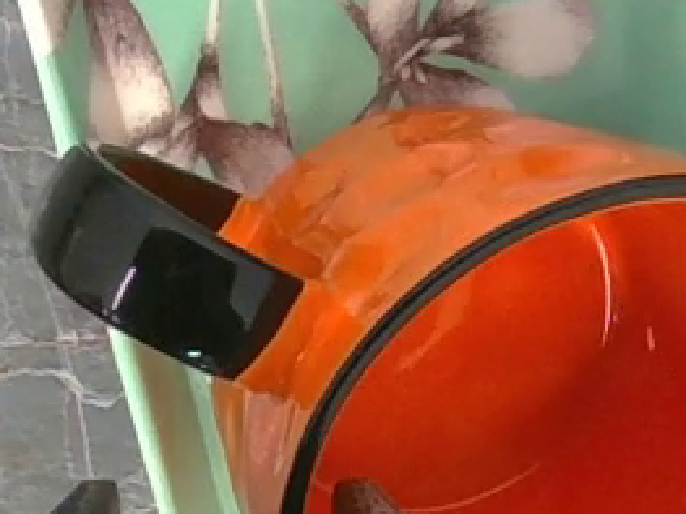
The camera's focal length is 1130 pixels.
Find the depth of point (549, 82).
0.212 m

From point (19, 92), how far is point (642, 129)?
0.114 m

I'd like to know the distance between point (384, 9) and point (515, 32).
0.024 m

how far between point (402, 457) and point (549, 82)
0.073 m

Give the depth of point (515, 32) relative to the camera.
0.207 m

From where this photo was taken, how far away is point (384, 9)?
0.200 m

